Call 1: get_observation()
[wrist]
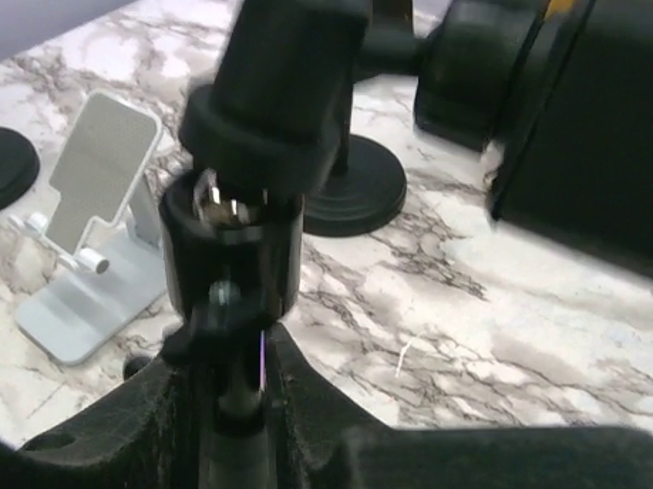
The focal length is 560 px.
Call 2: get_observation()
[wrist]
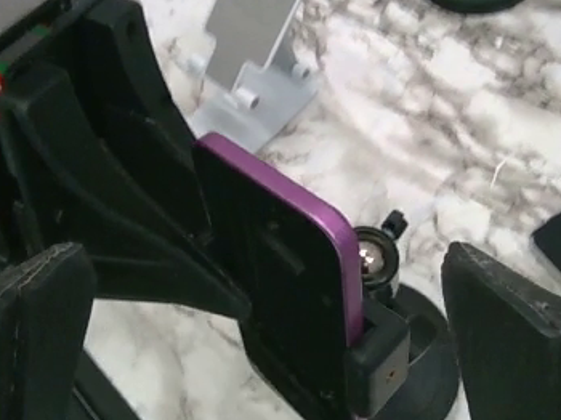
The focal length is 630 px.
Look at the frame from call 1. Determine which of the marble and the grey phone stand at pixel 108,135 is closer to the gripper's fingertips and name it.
the grey phone stand
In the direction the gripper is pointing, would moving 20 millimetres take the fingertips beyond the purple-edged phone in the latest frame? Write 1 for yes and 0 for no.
0
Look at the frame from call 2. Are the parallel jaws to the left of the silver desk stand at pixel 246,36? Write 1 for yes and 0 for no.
0
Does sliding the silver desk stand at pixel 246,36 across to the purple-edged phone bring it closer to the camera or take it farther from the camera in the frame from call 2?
closer
